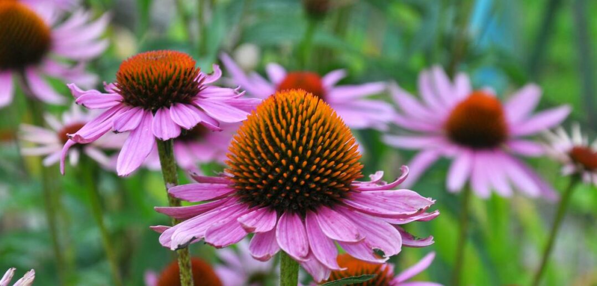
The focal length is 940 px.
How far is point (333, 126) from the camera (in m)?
0.29
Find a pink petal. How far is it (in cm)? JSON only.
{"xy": [136, 147], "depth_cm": 27.3}
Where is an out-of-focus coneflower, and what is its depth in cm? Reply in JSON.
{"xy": [158, 105], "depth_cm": 29.3}
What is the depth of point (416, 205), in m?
0.27
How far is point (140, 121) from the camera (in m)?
0.28
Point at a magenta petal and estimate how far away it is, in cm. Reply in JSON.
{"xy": [200, 192], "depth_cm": 27.5}
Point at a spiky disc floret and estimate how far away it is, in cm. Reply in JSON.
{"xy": [293, 155], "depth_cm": 28.3}
